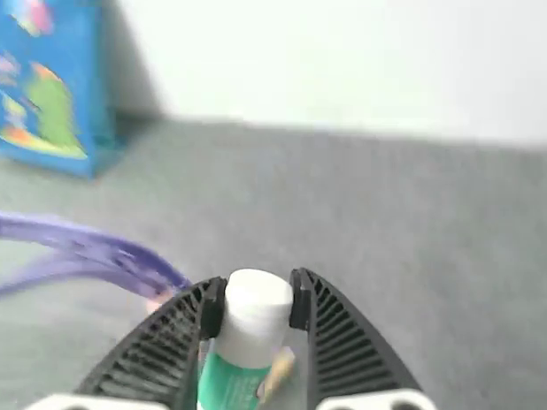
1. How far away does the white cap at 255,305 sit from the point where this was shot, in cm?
about 11.5 cm
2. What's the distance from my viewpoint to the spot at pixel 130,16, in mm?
about 513 mm
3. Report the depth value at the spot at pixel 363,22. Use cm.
about 41.8 cm
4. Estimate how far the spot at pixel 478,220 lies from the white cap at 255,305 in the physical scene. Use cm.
about 33.0 cm
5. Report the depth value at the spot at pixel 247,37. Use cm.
about 47.7 cm
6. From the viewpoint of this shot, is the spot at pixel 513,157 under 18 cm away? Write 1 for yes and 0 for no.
0
